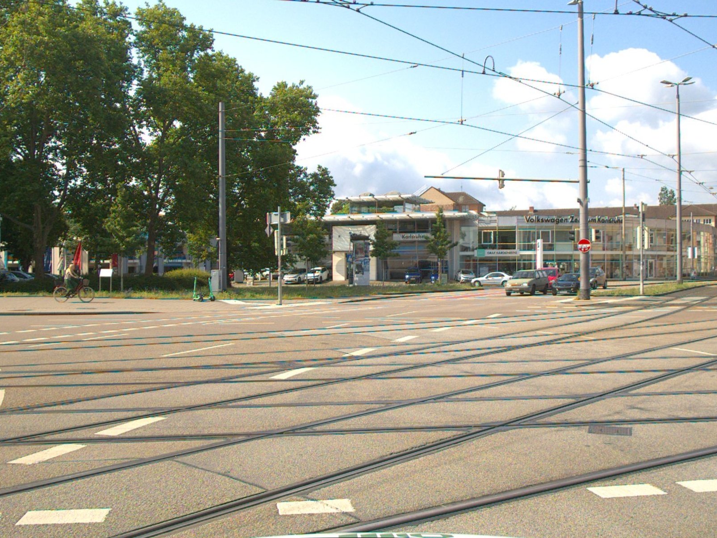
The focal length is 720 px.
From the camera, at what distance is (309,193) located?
60.7 m

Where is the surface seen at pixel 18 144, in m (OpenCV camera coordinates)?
(-20.41, -7.12, 43.37)

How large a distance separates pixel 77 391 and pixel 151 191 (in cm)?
4787

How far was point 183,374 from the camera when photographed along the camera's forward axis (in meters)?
11.0

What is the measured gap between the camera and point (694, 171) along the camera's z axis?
33348mm

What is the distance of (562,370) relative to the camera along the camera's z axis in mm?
10965

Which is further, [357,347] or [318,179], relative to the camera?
[318,179]

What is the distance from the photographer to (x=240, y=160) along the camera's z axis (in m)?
52.4

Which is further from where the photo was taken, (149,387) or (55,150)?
(55,150)

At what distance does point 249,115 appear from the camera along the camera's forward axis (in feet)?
209

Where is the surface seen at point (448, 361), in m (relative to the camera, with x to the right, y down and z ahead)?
(1.51, 1.47, 12.15)

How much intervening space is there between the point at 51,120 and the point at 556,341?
39.4m

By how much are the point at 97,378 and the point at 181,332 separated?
819 centimetres

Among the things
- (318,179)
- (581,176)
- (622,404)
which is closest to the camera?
(622,404)

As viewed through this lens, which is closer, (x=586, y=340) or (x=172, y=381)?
(x=172, y=381)

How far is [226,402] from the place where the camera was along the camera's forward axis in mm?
8487

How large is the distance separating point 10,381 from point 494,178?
96.2ft

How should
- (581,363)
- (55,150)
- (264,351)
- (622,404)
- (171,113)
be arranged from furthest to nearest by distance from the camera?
1. (55,150)
2. (171,113)
3. (264,351)
4. (581,363)
5. (622,404)

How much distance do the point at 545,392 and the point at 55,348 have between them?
35.5 feet

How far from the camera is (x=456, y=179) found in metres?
37.5

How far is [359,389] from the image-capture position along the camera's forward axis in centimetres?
930

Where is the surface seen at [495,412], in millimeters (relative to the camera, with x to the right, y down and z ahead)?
(1469, 1464, 7750)

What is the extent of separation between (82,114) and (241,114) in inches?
477
